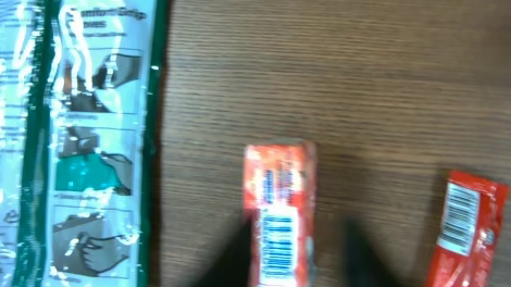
1. The red packet at column 477, row 195 — depth, in m? Digits only.
0.181
2. Do I correct left or right to get aligned with the red packet at column 477, row 195?
right
